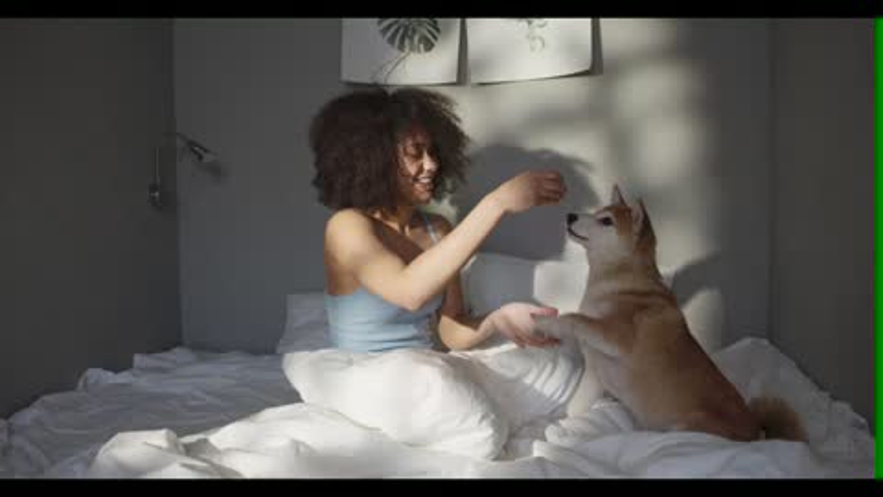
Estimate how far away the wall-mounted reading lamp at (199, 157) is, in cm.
240.2
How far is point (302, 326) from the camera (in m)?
2.18
